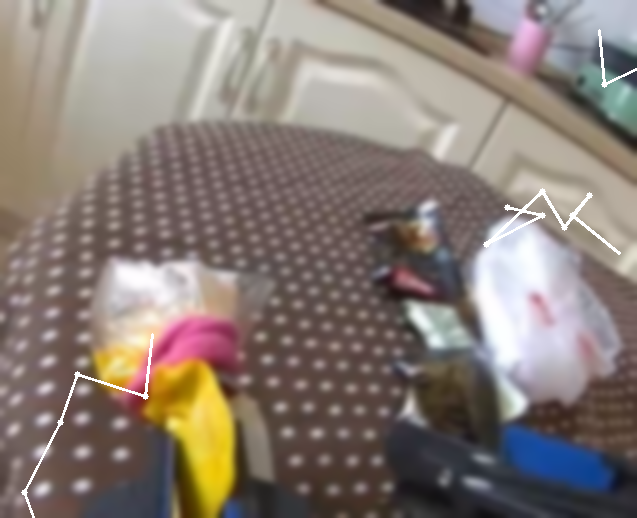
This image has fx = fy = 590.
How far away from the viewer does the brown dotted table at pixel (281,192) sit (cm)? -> 35.2 cm
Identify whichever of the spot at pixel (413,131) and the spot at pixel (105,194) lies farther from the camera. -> the spot at pixel (413,131)
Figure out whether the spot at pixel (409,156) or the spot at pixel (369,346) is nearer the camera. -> the spot at pixel (369,346)
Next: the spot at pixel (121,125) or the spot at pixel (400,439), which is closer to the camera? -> the spot at pixel (400,439)
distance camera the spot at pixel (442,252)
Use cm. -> 33.3 cm
